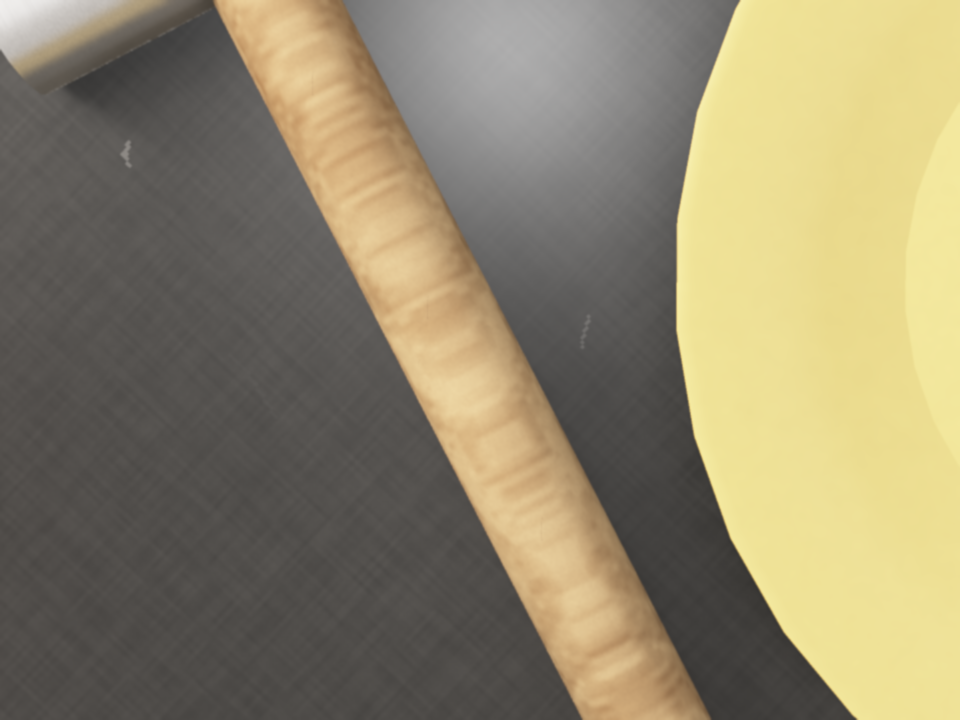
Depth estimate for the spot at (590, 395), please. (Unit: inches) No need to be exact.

10 inches

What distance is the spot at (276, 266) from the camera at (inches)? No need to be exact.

10 inches

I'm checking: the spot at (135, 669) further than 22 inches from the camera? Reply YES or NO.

NO

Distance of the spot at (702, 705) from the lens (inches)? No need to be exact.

10 inches

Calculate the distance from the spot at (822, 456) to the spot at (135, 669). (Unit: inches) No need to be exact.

6 inches

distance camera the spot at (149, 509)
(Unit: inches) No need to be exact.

10 inches

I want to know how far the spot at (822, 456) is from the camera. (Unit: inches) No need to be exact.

10 inches

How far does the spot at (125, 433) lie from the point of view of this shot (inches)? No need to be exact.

10 inches

